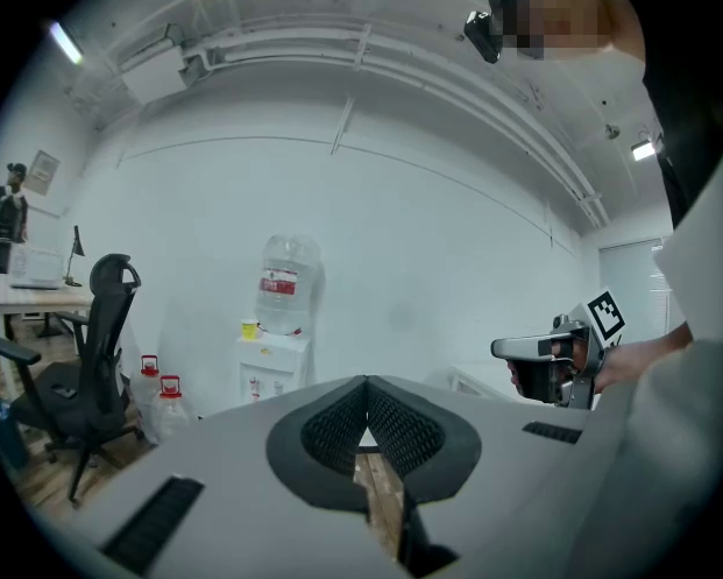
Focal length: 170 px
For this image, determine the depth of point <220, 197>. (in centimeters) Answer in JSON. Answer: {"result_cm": 91}
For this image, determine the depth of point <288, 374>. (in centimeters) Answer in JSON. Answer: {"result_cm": 69}
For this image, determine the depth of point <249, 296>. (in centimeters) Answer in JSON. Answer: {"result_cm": 92}
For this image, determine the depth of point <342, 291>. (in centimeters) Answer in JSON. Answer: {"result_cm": 101}
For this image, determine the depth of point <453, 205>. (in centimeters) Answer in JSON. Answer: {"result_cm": 117}
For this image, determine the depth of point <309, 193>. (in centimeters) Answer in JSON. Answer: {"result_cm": 100}
